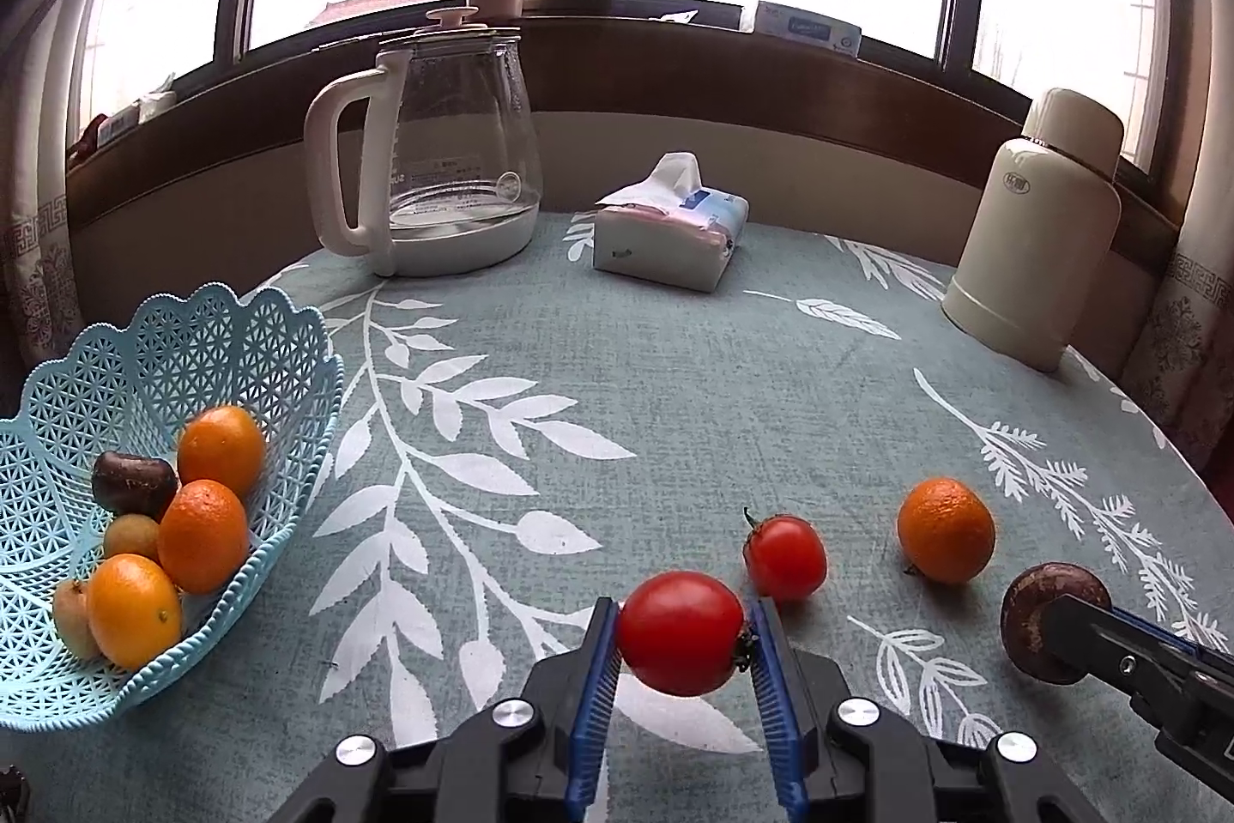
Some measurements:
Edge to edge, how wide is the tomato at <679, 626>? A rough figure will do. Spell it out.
one inch
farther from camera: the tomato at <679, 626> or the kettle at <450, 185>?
the kettle
